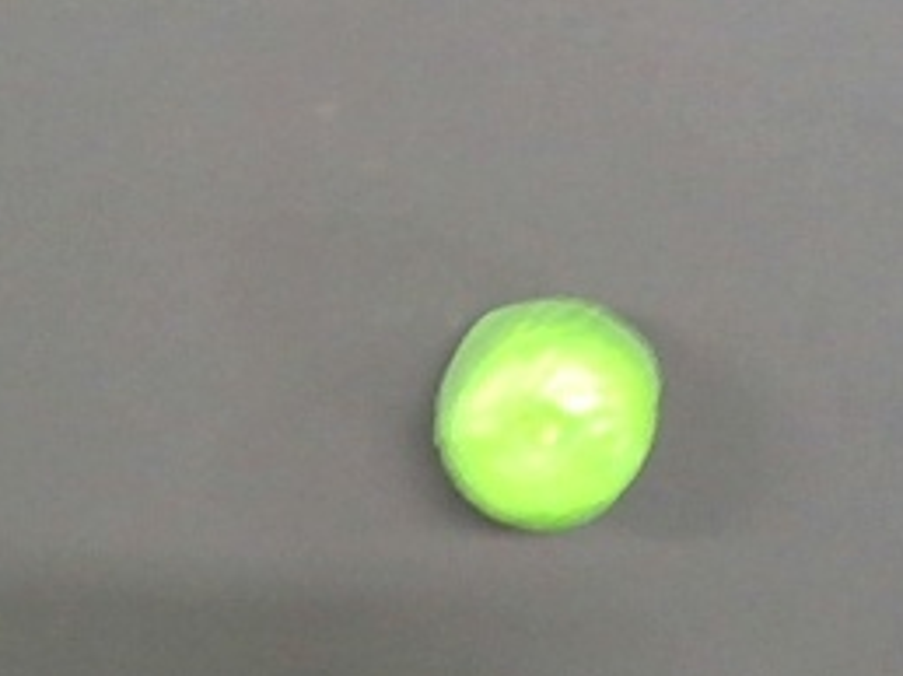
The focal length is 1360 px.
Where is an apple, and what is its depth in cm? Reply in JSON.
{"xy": [547, 415], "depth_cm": 40.9}
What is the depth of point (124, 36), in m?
0.47
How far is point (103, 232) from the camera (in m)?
0.48
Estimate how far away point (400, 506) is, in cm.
48.7
